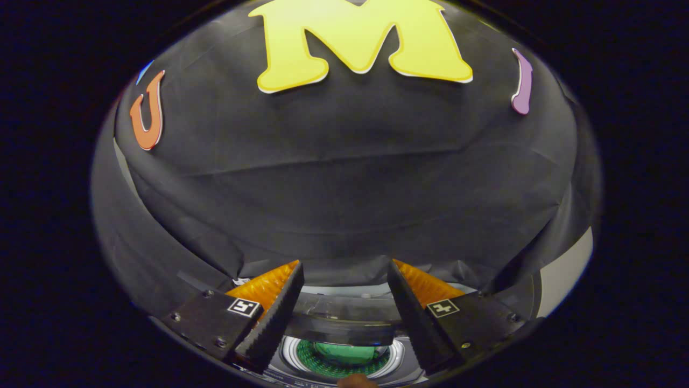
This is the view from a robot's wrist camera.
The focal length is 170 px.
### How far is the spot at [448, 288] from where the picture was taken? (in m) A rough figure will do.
0.09m.

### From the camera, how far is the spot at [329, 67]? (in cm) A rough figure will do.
19cm.

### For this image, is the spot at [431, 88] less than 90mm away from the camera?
No.

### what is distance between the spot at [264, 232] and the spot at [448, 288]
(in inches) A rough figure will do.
24in.

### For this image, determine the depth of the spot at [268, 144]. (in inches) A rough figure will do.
12in.

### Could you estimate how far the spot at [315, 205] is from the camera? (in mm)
441mm.

